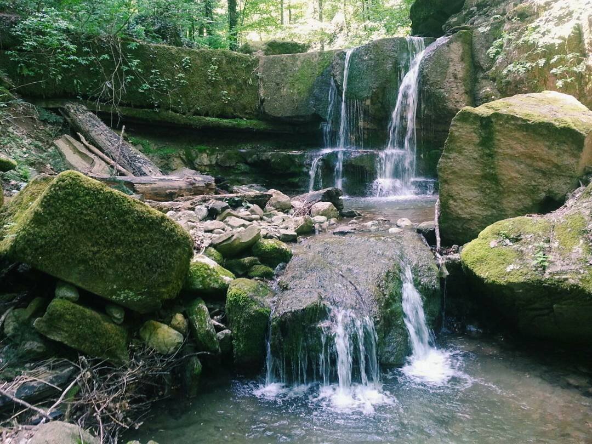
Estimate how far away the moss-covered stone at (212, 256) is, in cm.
430.1
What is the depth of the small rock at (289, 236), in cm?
560.5
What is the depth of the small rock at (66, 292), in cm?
300.8
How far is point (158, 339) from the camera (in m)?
3.309
